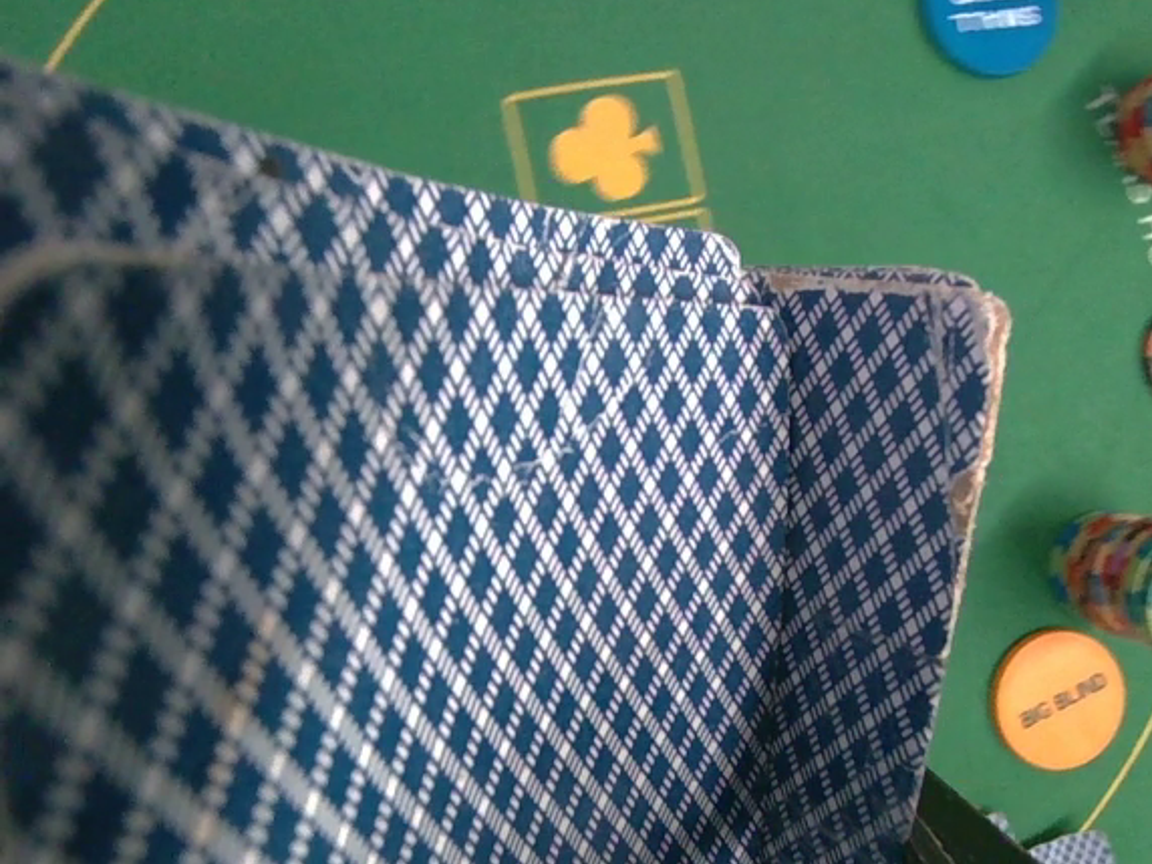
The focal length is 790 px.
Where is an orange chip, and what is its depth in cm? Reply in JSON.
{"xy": [1058, 683], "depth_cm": 27.2}
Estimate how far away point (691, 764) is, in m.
0.069
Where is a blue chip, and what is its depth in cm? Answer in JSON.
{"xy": [991, 31], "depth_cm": 26.8}
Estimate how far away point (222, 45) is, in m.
0.237
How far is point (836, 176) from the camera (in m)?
0.264
